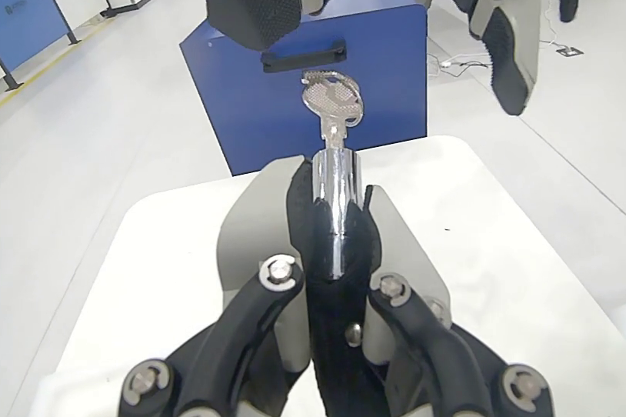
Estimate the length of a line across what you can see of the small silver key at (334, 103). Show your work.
Actual span ≈ 2.1 cm
Edges: (315, 113), (359, 91)
Span in pixels = √((359 - 315)² + (113 - 91)²) = 49 px
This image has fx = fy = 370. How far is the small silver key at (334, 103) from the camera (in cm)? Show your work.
Distance = focal length × actual span / span in pixels = 370 × 2.1 / 49 = 15.9 cm
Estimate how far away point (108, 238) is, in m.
1.527
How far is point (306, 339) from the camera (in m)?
0.094
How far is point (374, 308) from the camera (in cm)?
8.7
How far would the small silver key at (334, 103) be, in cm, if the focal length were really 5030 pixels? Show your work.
Distance = focal length × actual span / span in pixels = 5030 × 2.1 / 49 = 215.6 cm
